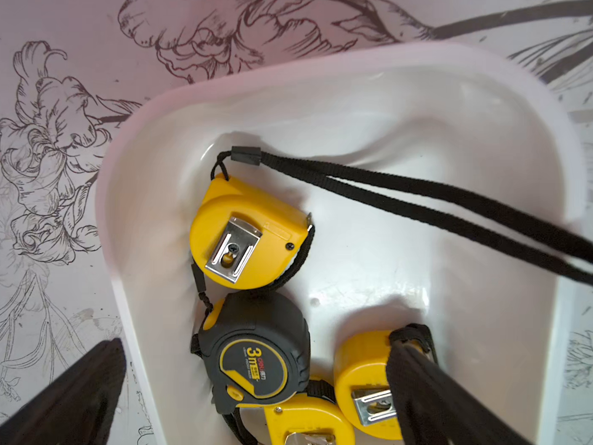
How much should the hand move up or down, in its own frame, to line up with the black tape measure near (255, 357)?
55mm down.

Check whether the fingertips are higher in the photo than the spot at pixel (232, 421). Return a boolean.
True.

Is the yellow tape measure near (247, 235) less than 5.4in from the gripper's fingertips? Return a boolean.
True

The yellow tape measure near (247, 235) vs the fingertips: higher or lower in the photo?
Higher.

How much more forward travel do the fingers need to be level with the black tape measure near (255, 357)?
40mm.

